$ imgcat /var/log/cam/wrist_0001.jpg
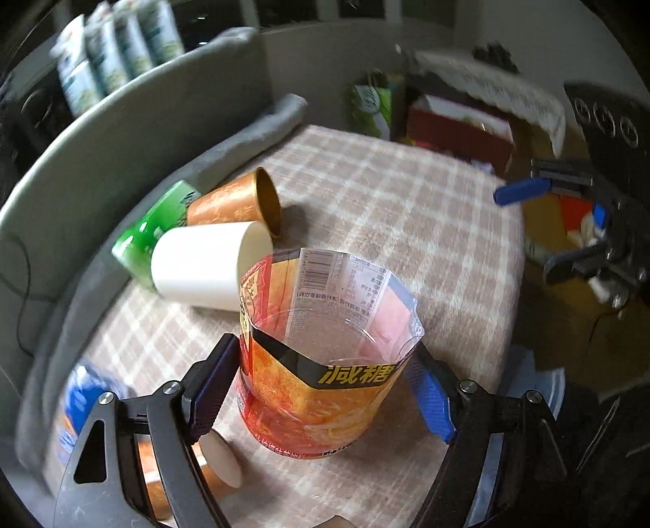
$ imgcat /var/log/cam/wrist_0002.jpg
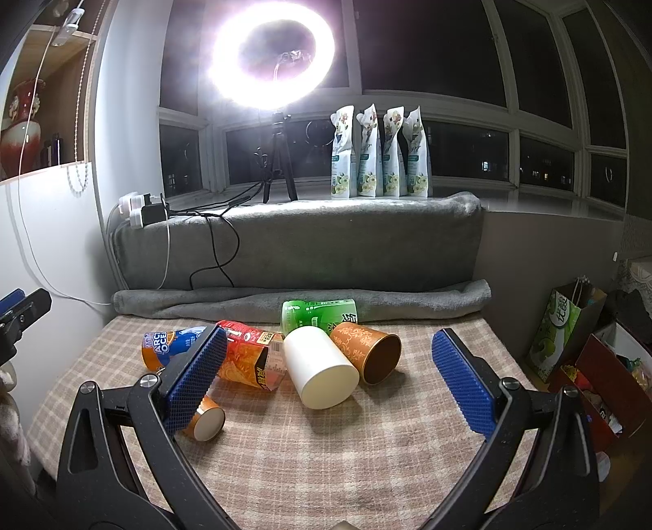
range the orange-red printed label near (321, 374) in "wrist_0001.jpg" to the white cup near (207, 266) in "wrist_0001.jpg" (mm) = 130
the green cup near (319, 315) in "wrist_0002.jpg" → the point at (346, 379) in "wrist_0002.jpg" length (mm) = 130
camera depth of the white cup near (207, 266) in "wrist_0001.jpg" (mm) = 168
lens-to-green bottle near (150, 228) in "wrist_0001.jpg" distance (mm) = 219
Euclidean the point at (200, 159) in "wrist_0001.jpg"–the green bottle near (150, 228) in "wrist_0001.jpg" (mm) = 130
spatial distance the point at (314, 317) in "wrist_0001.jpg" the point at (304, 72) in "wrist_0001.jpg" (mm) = 516
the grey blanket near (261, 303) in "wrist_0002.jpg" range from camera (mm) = 447
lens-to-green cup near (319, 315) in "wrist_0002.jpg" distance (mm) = 382
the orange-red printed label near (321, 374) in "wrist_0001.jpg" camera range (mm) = 73
